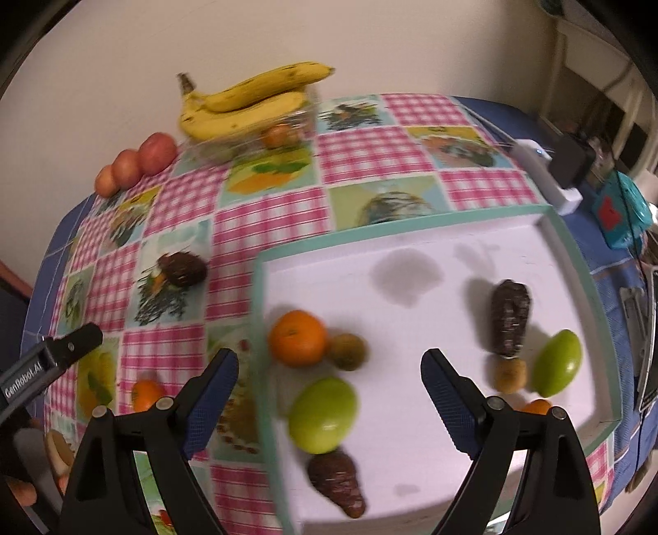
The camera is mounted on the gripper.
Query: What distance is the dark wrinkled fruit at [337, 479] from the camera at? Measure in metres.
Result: The range from the camera to the dark wrinkled fruit at [337, 479] is 0.110 m.
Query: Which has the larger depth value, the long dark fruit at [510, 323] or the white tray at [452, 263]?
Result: For the long dark fruit at [510, 323] versus the white tray at [452, 263], the deeper object is the white tray.
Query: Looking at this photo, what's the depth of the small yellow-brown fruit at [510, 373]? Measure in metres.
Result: The small yellow-brown fruit at [510, 373] sits 0.129 m from the camera.
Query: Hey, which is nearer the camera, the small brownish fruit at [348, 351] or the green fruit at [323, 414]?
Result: Of the two, the small brownish fruit at [348, 351] and the green fruit at [323, 414], the one nearest the camera is the green fruit.
